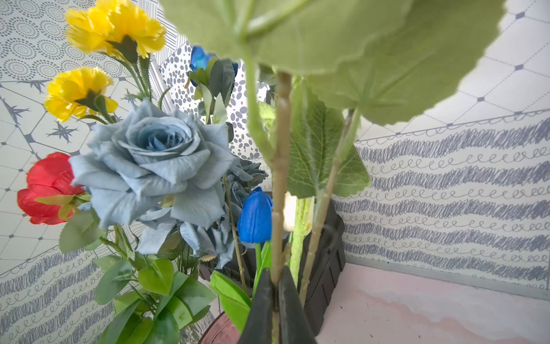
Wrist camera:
Question: depth check: the green leaf near [155, 276] vs the blue tulip near [255, 220], which is farther
Answer: Of the two, the green leaf near [155, 276] and the blue tulip near [255, 220], the farther is the green leaf.

Question: the green leaf near [155, 276] how wide
Give it in cm.
Answer: The span of the green leaf near [155, 276] from edge to edge is 3.8 centimetres.

Question: Looking at this photo, what's the depth of the pink vase? Give it in cm.
Answer: Along the camera's viewing axis, the pink vase is 17.4 centimetres out.

